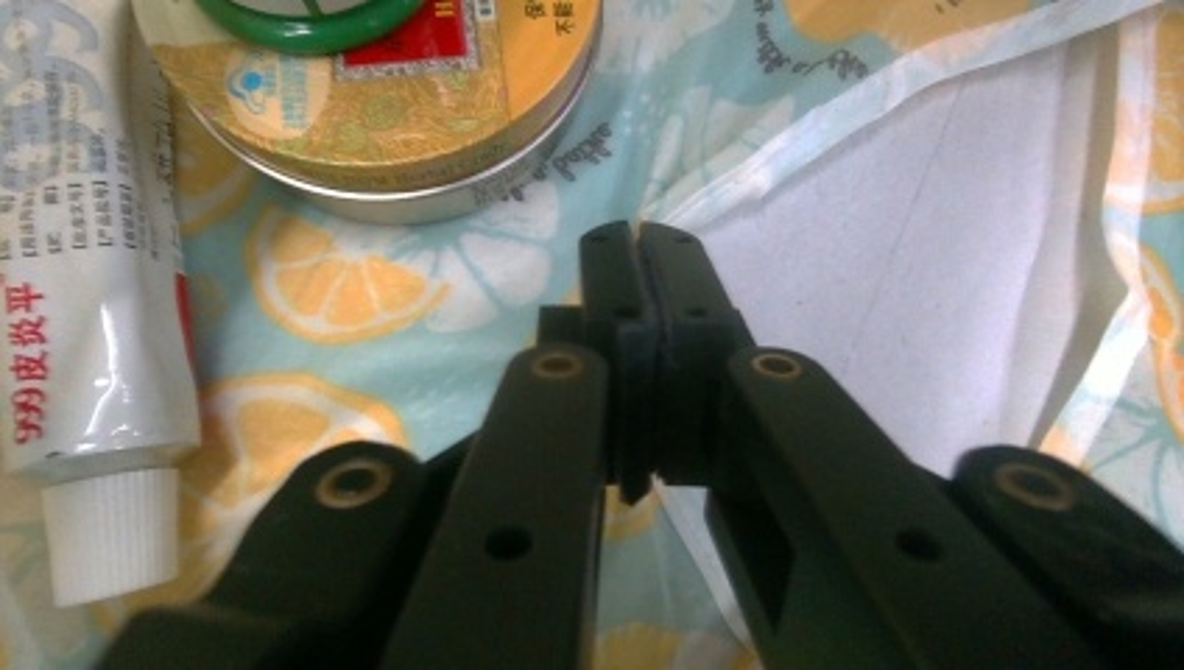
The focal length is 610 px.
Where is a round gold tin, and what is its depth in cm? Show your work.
Position in the image: (406, 127)
Opposite edges: (196, 111), (568, 111)
Span in pixels = 568 − 196 = 372 px
Real span ≈ 5.4 cm
Depth = focal length × real span / span in pixels = 610 × 5.4 / 372 = 8.9 cm
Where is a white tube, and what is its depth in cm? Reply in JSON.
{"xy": [96, 375], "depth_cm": 8.1}
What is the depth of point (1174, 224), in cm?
11.5
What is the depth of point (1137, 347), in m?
0.109
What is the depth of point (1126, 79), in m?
0.118
